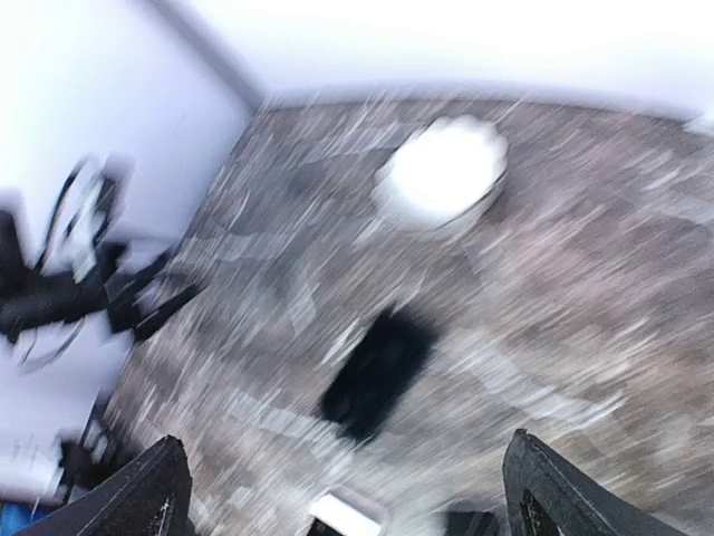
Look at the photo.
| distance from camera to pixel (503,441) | 31.0 centimeters |
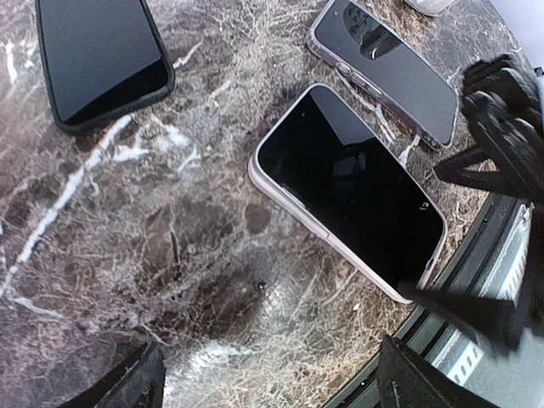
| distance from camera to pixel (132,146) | 15.0 centimeters |
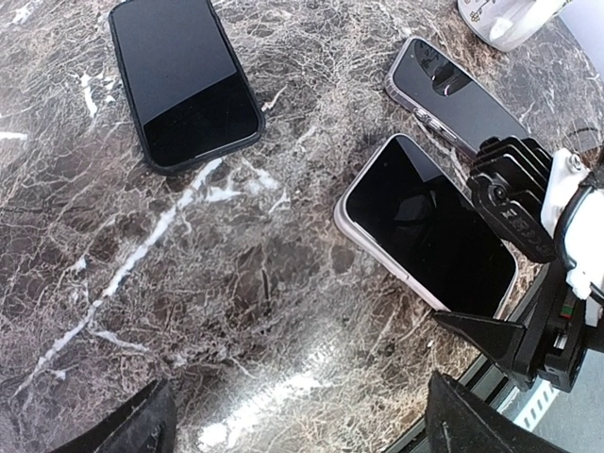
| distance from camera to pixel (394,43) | 23.4 centimeters |
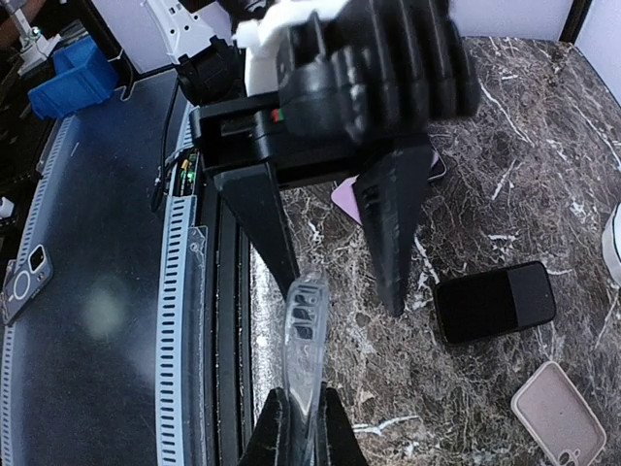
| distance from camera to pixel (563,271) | 32.8 centimeters |
